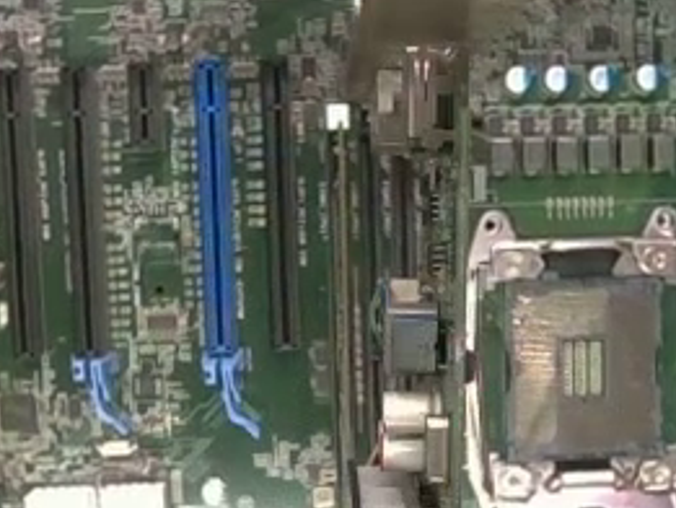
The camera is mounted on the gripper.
(1) Need depth of the spot at pixel (x=309, y=11) from the camera.
a: 32cm
b: 18cm
Solution: a
(2) Need depth of the spot at pixel (x=169, y=206) from the camera.
a: 22cm
b: 32cm
c: 47cm
Solution: b
(3) What's the camera depth reading for the spot at pixel (x=521, y=112)?
a: 267cm
b: 33cm
c: 66cm
d: 132cm
Solution: b
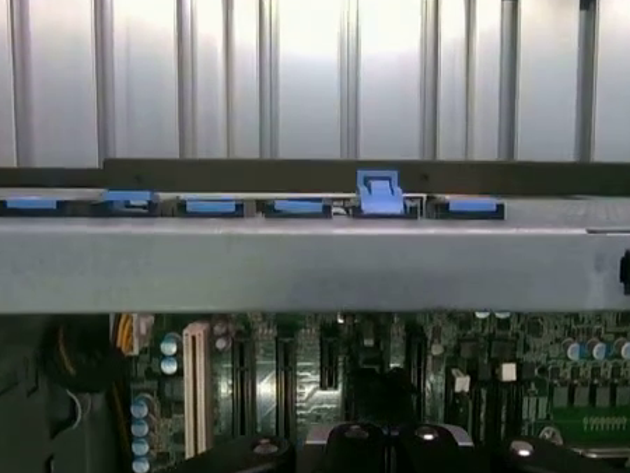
(4) Need depth of the spot at pixel (x=132, y=14) from the camera.
a: 57cm
b: 12cm
c: 27cm
Solution: c
(5) Need depth of the spot at pixel (x=199, y=132) from the camera.
a: 64cm
b: 99cm
c: 27cm
d: 42cm
Solution: c
(6) What's the camera depth reading for the spot at pixel (x=279, y=133)?
a: 27cm
b: 113cm
c: 13cm
d: 55cm
Solution: a
